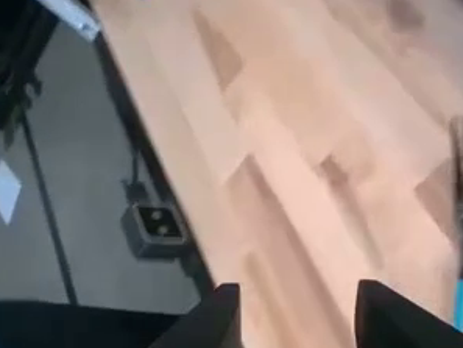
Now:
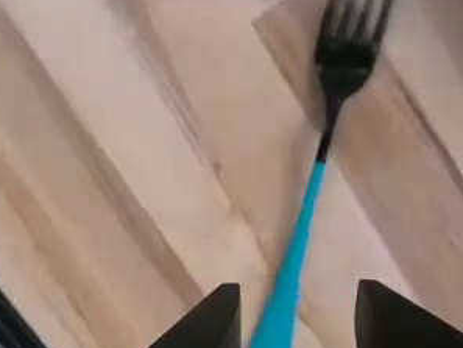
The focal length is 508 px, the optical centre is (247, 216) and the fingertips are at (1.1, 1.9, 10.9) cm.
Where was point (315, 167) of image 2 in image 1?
[459, 285]
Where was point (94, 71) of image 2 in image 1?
[321, 232]
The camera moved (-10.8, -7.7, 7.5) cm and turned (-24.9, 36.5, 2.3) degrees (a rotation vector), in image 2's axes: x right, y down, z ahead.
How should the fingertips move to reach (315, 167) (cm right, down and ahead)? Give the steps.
Match in image 1: (459, 285)
Lens distortion: small
Corrected for the turn = (459, 285) rotated by (24.9, -36.5, -2.3) degrees = (116, 51)
Disparity in x = 116 - 315 = -199 px
Pixels from centre = 116 - 247 = -131 px
Depth = (focal length * move right - pixels from centre * move ahead) / disparity = (508 * (-10.8) - (-131) * 7.5) / (-199) = (-5486.4 - (-982.5)) / (-199) = -4503.9 / (-199) = 22.6 cm
Right of the camera = (x - centre x) * depth / focal length = (315 - 247) * 22.6 / 508 = 3.0 cm
Down from the camera = (y - centre y) * depth / focal length = (167 - 216) * 22.6 / 508 = -2.2 cm
Offset = (right, down, depth) - fingertips = (3.0, -2.2, 22.6) - (1.1, 1.9, 10.9) = (1.9, -4.1, 11.7) cm
Would closing now pinch that exact spot? no
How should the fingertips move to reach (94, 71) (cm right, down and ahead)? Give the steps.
Match in image 1: (321, 232)
Lens distortion: small
Corrected for the turn = (321, 232) rotated by (24.9, -36.5, -2.3) degrees = (-47, -19)
Disparity in x = -47 - 94 = -141 px
Pixels from centre = -47 - 247 = -294 px
Depth = (focal length * move right - pixels from centre * move ahead) / disparity = (508 * (-10.8) - (-294) * 7.5) / (-141) = (-5486.4 - (-2205)) / (-141) = -3281.4 / (-141) = 23.3 cm
Right of the camera = (x - centre x) * depth / focal length = (94 - 247) * 23.3 / 508 = -7.0 cm
Down from the camera = (y - centre y) * depth / focal length = (71 - 216) * 23.3 / 508 = -6.7 cm
Offset = (right, down, depth) - fingertips = (-7.0, -6.7, 23.3) - (1.1, 1.9, 10.9) = (-8.1, -8.6, 12.4) cm
Would closing now pinch that exact spot? no
